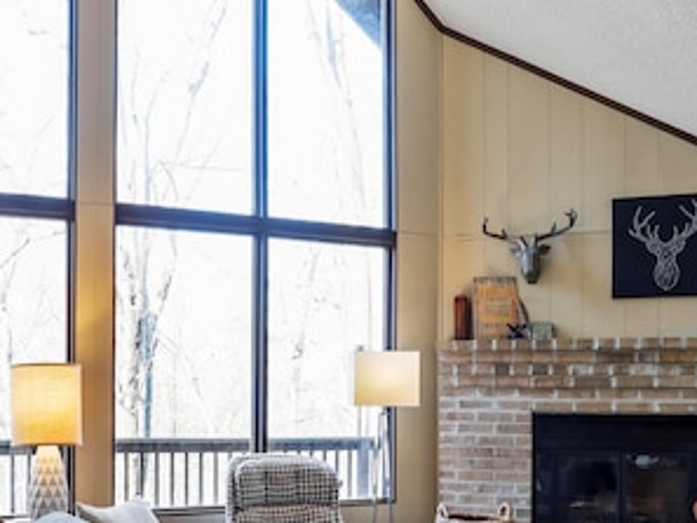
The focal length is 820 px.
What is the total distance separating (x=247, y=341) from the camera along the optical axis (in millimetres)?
4928

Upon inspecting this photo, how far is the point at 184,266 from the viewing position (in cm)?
477

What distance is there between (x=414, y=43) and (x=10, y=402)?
340 cm

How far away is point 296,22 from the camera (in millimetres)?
5402

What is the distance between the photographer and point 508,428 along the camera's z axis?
5.07 meters

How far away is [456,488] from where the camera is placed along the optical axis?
5.10 meters

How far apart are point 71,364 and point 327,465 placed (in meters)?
1.57

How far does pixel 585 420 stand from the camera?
5.10 meters

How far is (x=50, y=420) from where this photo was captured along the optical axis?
144 inches

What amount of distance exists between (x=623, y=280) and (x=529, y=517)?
1518mm

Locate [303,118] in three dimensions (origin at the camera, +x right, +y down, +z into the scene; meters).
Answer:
(-0.30, -0.87, 5.31)

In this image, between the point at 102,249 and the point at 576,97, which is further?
the point at 576,97

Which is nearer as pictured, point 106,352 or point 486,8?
point 106,352

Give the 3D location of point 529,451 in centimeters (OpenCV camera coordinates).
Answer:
(108, 116, 503)

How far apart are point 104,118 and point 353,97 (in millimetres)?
1660

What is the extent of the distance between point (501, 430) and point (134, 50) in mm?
3115

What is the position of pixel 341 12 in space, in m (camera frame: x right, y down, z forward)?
(-0.07, -1.56, 5.57)

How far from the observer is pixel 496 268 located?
5.39 meters

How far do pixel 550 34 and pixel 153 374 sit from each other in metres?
3.00

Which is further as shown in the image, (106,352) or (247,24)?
(247,24)

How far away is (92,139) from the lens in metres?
4.52
